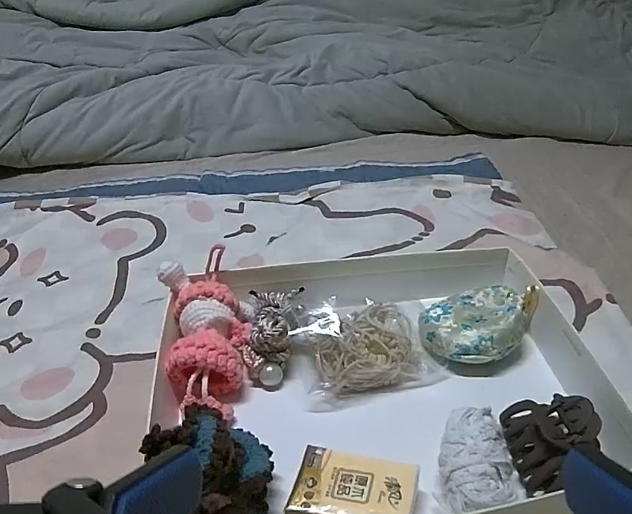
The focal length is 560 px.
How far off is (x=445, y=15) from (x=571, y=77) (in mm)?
289

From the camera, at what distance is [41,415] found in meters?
0.400

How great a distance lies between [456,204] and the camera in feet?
2.179

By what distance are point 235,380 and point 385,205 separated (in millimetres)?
331

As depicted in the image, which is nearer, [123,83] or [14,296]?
[14,296]

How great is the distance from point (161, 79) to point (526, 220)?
606 millimetres

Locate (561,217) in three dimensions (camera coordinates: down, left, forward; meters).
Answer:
(-0.055, -0.314, 0.680)

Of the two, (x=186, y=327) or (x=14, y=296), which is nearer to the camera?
(x=186, y=327)

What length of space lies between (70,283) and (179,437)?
1.042 ft

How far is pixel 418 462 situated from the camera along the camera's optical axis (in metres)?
0.362

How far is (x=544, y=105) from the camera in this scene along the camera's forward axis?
0.894 meters

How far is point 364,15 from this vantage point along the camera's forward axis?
105.1 cm

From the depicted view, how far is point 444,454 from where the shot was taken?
328mm

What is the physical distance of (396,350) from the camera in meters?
0.423

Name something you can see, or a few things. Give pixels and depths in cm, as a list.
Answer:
- yellow packet (353, 490): 31.3 cm
- white scrunchie (474, 460): 30.8 cm
- pink crochet doll (205, 343): 40.7 cm
- blue floral pouch (478, 327): 43.3 cm
- dark scrunchie (228, 483): 30.4 cm
- grey duvet (285, 66): 89.0 cm

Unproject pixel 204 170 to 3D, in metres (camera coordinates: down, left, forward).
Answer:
(-0.126, 0.162, 0.802)

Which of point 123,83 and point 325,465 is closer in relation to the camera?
point 325,465

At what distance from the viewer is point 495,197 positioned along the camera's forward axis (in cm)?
67.5
